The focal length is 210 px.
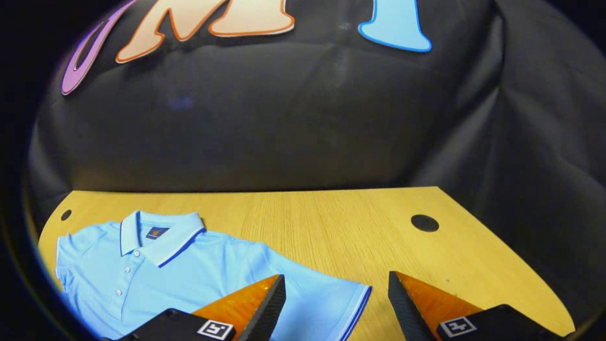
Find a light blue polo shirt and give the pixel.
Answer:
[137, 272]

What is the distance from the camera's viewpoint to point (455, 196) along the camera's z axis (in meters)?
0.51

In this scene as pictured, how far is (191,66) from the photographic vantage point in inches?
11.08

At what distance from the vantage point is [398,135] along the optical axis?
1.338 feet

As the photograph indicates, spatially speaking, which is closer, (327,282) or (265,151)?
(327,282)

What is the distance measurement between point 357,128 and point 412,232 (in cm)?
24.0

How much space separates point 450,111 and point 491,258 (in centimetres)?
39.6

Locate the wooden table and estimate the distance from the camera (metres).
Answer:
(325,226), 0.306 metres

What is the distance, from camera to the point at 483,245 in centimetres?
22.4

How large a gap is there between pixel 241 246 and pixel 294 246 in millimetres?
72

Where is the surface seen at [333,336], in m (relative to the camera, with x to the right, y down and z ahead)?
(0.019, 0.174, 0.133)

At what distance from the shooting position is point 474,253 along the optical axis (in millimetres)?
213

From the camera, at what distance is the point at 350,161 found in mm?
417

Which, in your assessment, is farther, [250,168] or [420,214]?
[250,168]

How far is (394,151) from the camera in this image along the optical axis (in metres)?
0.42

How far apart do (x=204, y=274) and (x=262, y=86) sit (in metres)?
0.33

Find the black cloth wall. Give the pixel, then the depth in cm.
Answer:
(286, 122), 36.1 cm

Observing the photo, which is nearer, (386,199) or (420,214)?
(420,214)

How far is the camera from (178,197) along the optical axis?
1.240ft

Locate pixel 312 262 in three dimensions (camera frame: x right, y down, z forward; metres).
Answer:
(0.008, 0.129, 0.234)
